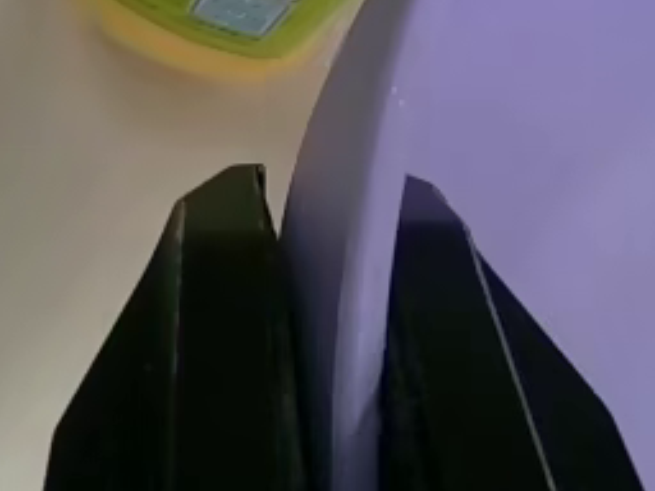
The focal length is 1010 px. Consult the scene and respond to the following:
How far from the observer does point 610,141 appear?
0.132 metres

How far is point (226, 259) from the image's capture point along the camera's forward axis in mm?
71

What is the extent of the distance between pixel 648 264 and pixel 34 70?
5.26 inches

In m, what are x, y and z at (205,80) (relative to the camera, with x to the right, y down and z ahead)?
(-0.027, -0.037, 0.223)

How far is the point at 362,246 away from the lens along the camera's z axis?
66mm

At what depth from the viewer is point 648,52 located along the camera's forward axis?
133 millimetres

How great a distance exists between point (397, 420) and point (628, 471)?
1.4cm

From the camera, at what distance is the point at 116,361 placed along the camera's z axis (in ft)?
0.214

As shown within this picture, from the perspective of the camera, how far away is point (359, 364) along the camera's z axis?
67mm

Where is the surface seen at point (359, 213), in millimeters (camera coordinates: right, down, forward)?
(2, -2, 67)

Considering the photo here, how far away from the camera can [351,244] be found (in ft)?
0.219

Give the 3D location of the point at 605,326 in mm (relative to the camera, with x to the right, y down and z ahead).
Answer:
(35, 10, 132)

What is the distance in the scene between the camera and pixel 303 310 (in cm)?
7.3

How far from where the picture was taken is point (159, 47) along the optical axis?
20.2 cm
